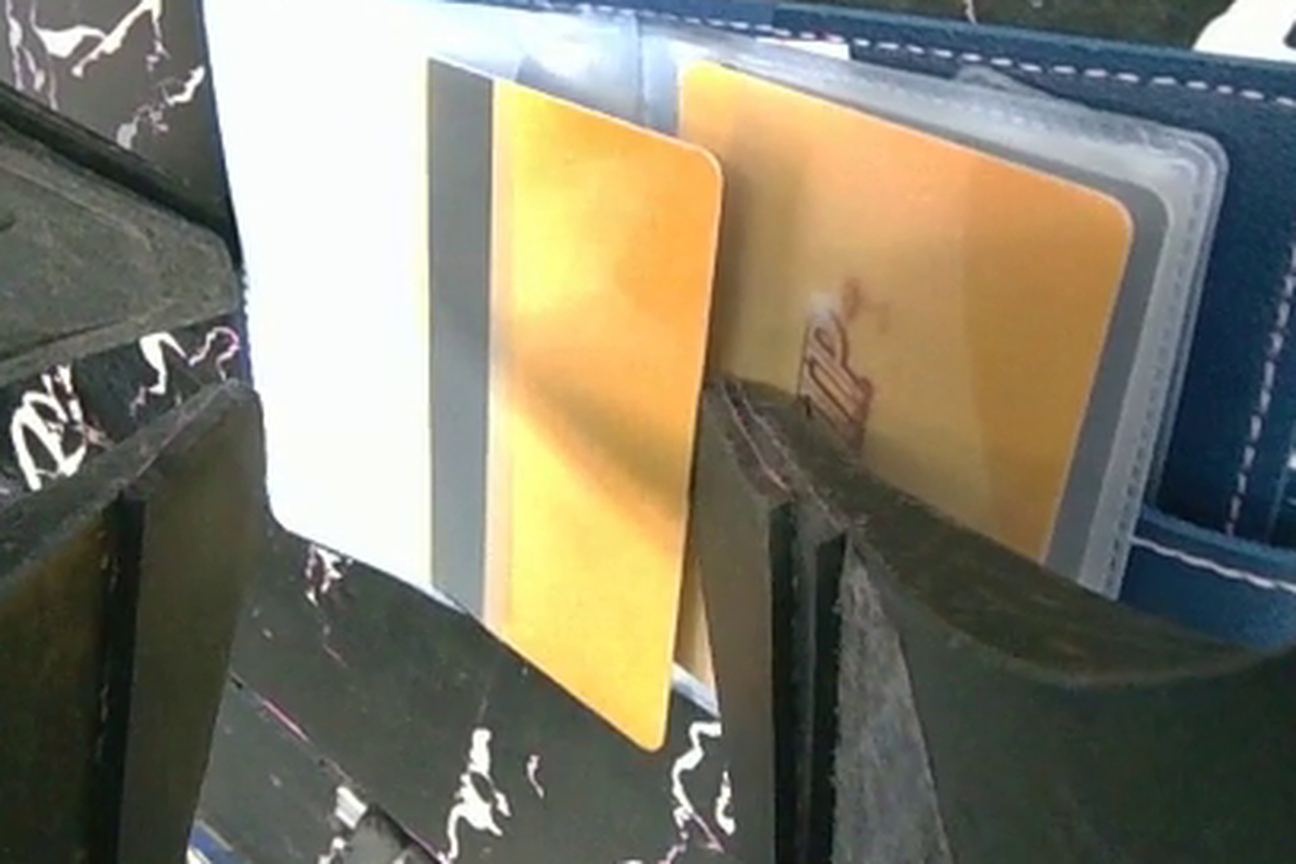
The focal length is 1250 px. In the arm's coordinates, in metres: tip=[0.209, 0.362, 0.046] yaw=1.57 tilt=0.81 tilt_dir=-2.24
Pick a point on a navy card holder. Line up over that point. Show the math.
Navy card holder: at (1253, 551)
Where the gripper would land: (553, 358)
Offset right in the image ≈ 0.080 m
Offset up in the image ≈ 0.004 m
Image right, in the arm's axes = (cos(yaw), sin(yaw)) = (cos(1.57), sin(1.57)) = (0.001, 1.000)
Image up, in the arm's axes = (-sin(yaw), cos(yaw)) = (-1.000, 0.001)
Move = offset right × image right + offset up × image up = 0.080 × (0.001, 1.000) + 0.004 × (-1.000, 0.001) = (-0.004, 0.080) m
New position = tip + move = (0.209, 0.362) + (-0.004, 0.080) = (0.205, 0.442) m
Length of the move = √((-0.004)² + 0.080²) = 0.080 m
Lined up to begin with (within 0.02 m)? 0.080 ≥ 0.02, so no
